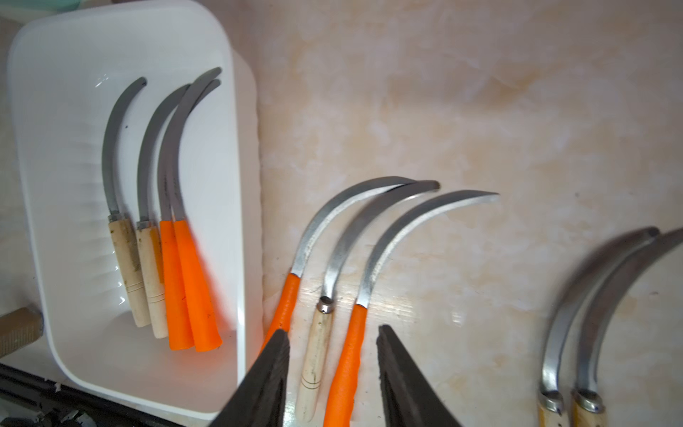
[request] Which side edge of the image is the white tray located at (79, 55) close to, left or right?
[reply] Left
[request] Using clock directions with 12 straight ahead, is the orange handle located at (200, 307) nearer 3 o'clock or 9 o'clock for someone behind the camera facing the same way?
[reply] 9 o'clock
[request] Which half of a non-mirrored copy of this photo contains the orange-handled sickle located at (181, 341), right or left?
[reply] Left
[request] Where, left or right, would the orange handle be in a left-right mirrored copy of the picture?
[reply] Right
